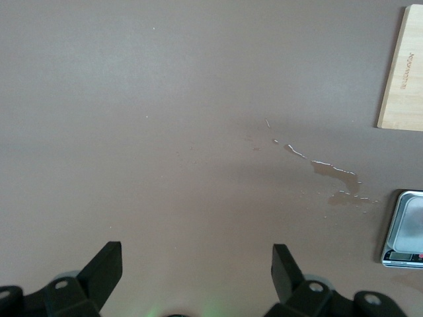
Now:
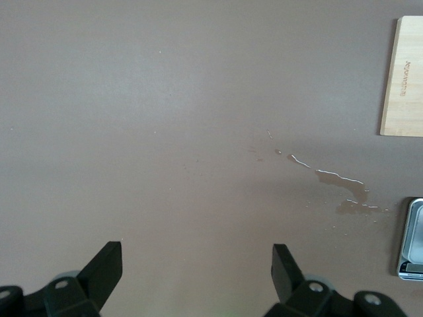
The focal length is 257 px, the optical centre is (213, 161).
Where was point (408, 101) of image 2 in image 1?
[407, 94]
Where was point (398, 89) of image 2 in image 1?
[399, 82]
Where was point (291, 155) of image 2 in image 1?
[287, 145]
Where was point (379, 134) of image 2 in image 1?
[376, 126]
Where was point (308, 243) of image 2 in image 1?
[299, 232]
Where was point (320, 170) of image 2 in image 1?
[315, 161]
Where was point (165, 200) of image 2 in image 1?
[156, 188]
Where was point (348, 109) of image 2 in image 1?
[348, 100]
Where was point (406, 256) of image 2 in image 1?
[391, 245]
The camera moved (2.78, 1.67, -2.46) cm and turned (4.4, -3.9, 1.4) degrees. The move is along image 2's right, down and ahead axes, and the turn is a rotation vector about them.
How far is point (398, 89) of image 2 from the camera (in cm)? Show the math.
Same point in image 1: (399, 82)
Lens distortion: small
Corrected for the turn = (399, 82) rotated by (-4.4, 3.9, -1.4) degrees = (421, 95)
Parallax in x = 421 - 398 = 23 px
Pixels from centre = 421 - 213 = 208 px
Depth = (focal length * move right - pixels from centre * move ahead) / parallax = (257 * 2.78 - 208 * (-2.46)) / 23 = (714.46 - (-511.68)) / 23 = 1226.14 / 23 = 53.3 cm
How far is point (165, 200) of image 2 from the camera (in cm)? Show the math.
Same point in image 1: (156, 188)
Lens distortion: small
Corrected for the turn = (156, 188) rotated by (-4.4, 3.9, -1.4) degrees = (174, 209)
Parallax in x = 174 - 165 = 9 px, too small to triangulate
Depth by eye ≈ 62.4 cm
